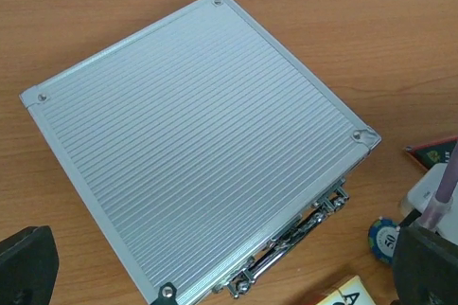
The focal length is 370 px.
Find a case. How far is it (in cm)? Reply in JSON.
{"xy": [193, 163], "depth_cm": 26.7}
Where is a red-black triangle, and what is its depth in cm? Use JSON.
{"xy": [432, 152], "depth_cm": 37.6}
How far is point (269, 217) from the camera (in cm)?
25.2
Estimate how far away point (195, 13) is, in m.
0.34
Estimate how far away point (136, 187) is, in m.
0.26
